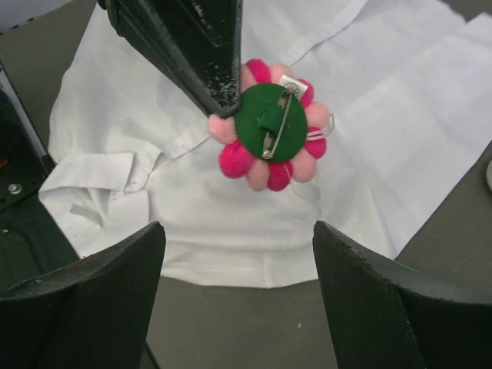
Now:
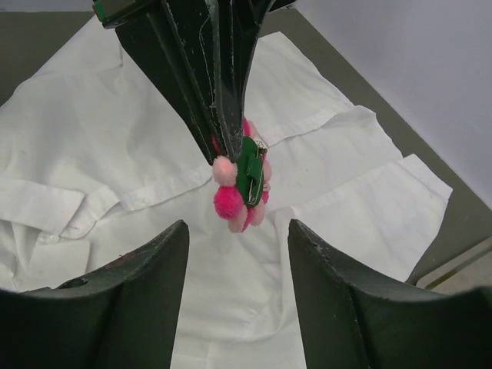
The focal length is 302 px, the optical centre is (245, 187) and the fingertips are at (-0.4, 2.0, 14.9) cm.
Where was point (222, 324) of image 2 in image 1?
[269, 237]
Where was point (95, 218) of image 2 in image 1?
[148, 171]
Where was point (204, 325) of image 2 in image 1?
[252, 241]
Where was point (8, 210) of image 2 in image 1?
[81, 179]
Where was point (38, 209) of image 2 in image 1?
[102, 174]
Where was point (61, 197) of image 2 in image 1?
[116, 160]
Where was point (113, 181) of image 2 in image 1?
[155, 136]
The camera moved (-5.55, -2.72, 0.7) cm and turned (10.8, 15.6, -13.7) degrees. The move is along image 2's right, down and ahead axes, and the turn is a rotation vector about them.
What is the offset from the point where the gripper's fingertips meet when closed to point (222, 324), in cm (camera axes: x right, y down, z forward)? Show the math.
Match in image 1: (269, 237)
Lens distortion: small
Without the rotation = (269, 237) rotated by (-10.8, -15.6, 13.7) degrees = (165, 294)
Parallax in x = 165 - 222 = -57 px
Pixels from centre = 165 - 245 = -80 px
Depth = (focal length * move right - pixels from centre * move ahead) / parallax = (302 * (-5.55) - (-80) * 0.7) / (-57) = (-1676.1 - (-56)) / (-57) = -1620.1 / (-57) = 28.4 cm
Right of the camera = (x - centre x) * depth / focal length = (222 - 245) * 28.4 / 302 = -2.2 cm
Down from the camera = (y - centre y) * depth / focal length = (324 - 187) * 28.4 / 302 = 12.9 cm
Offset = (right, down, depth) - fingertips = (-2.2, 12.9, 28.4) - (-0.4, 2.0, 14.9) = (-1.8, 10.9, 13.5) cm
Between the fingers? no
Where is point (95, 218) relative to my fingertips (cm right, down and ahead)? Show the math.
Match in image 1: (148, 171)
Lens distortion: small
Without the rotation = (148, 171) rotated by (-10.8, -15.6, 13.7) degrees = (47, 193)
Parallax in x = 47 - 95 = -48 px
Pixels from centre = 47 - 245 = -198 px
Depth = (focal length * move right - pixels from centre * move ahead) / parallax = (302 * (-5.55) - (-198) * 0.7) / (-48) = (-1676.1 - (-138.6)) / (-48) = -1537.5 / (-48) = 32.0 cm
Right of the camera ~ -16.0 cm
Down from the camera ~ 3.4 cm
Offset = (right, down, depth) - fingertips = (-16.0, 3.4, 32.0) - (-0.4, 2.0, 14.9) = (-15.6, 1.4, 17.1) cm
Between the fingers? no
